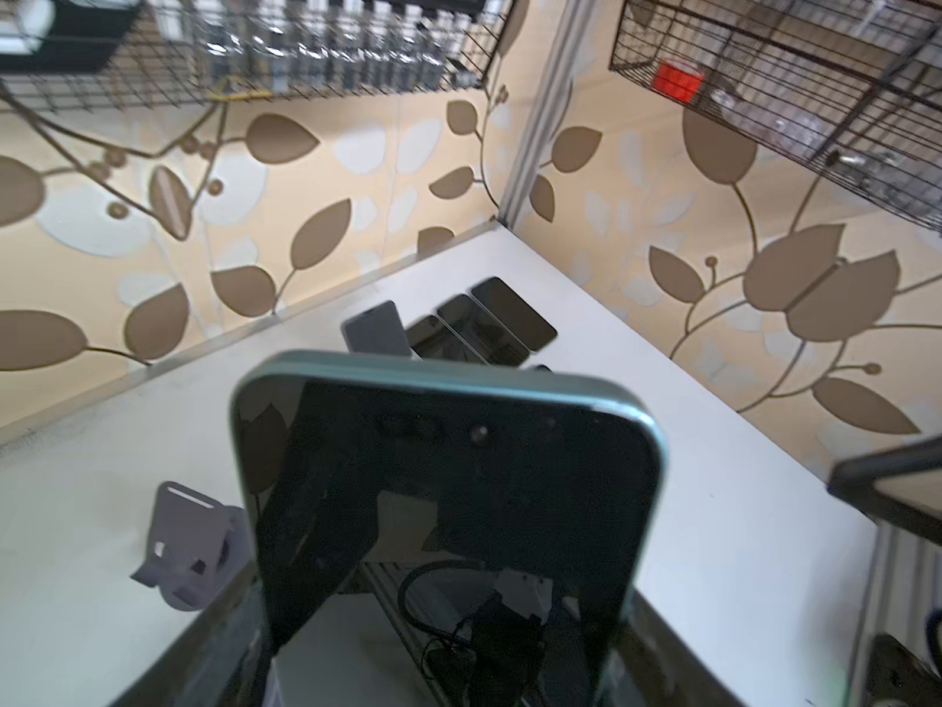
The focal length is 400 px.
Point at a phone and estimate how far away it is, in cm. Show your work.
Pixel: (494, 294)
Edges: (481, 282), (547, 343)
Size in the image = sqrt((547 - 481)^2 + (343 - 282)^2) = 90 px
True size: about 14.3 cm
Distance = focal length * true size / size in the image = 400 * 14.3 / 90 = 63.6 cm
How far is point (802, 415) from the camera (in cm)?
60.4
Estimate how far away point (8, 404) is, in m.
0.41
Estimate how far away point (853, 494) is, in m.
0.17
